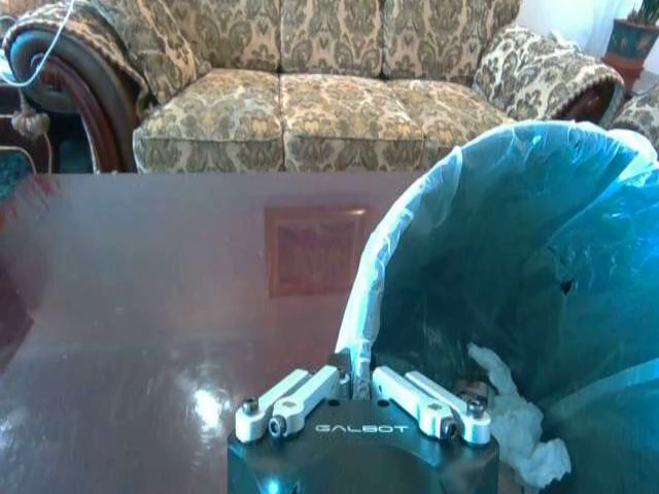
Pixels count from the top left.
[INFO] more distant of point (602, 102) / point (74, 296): point (602, 102)
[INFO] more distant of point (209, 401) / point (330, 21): point (330, 21)
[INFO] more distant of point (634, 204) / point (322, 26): point (322, 26)
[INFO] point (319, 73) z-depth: 1.66 m
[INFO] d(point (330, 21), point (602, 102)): 1.23 m
